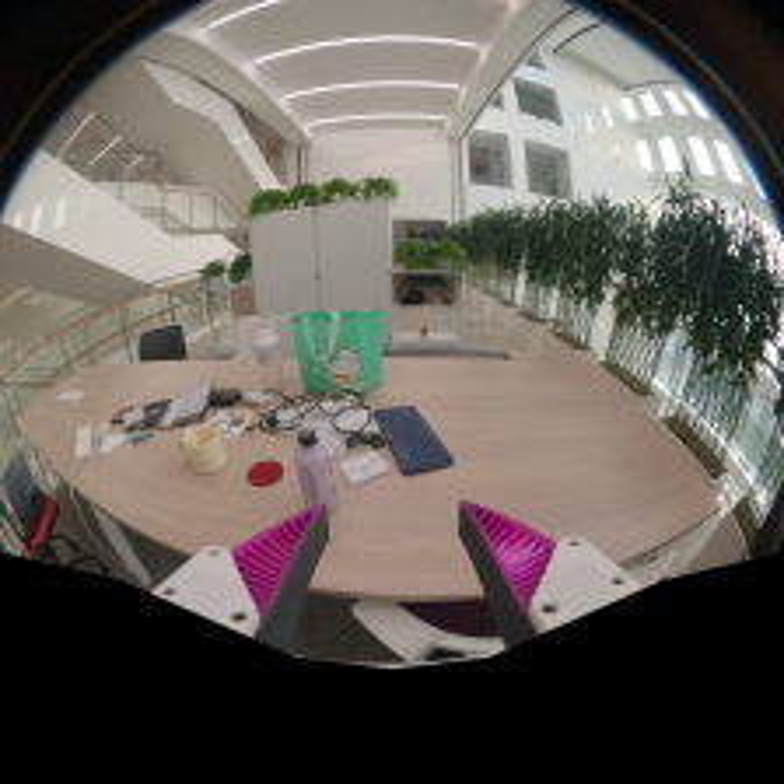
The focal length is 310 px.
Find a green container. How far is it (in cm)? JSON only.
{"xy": [337, 348], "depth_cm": 92.2}
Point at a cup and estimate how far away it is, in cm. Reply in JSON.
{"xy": [194, 439], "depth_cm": 64.0}
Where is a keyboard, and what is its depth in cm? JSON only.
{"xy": [411, 442], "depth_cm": 74.4}
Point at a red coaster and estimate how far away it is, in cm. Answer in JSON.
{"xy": [267, 470], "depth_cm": 65.1}
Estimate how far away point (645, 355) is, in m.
1.807
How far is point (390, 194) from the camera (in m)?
2.827
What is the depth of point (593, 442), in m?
0.718
